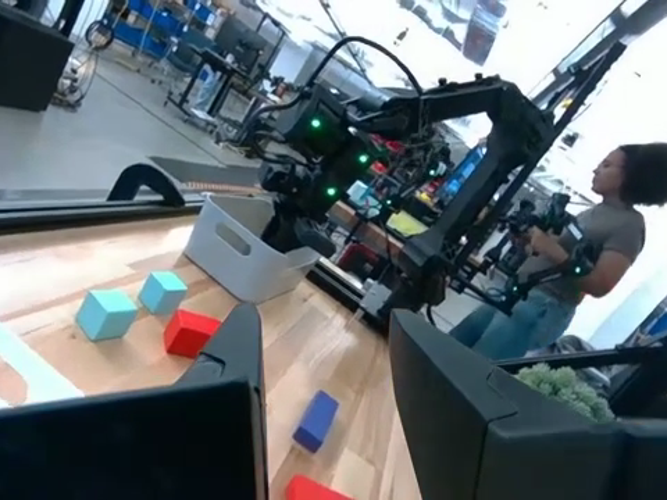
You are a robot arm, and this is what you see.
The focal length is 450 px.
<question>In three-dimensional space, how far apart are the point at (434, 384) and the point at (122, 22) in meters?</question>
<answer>About 5.27m</answer>
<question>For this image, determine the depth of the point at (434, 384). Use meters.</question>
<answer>About 0.07m</answer>
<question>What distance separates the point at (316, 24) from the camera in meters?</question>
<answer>About 4.31m</answer>
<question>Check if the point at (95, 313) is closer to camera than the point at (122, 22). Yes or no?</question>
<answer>Yes</answer>
